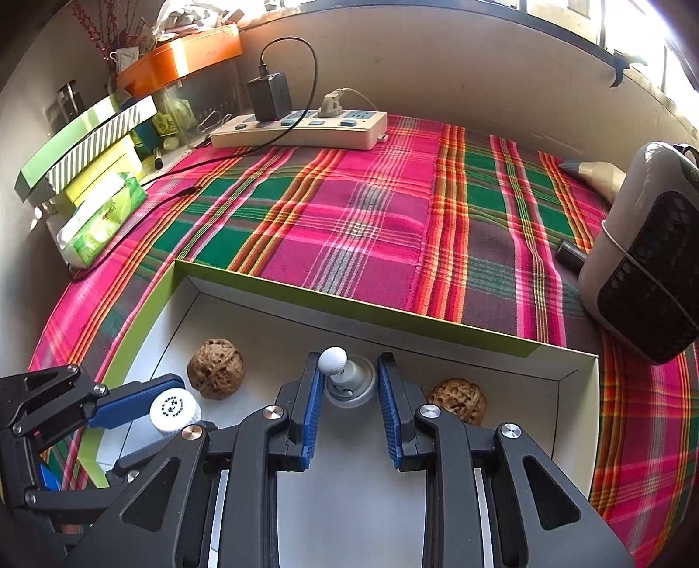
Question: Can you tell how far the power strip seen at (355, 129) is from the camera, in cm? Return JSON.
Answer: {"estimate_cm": 25.0}

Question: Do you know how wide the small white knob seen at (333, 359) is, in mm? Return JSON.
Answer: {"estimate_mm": 11}

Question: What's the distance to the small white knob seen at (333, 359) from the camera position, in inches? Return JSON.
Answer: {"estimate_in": 4.0}

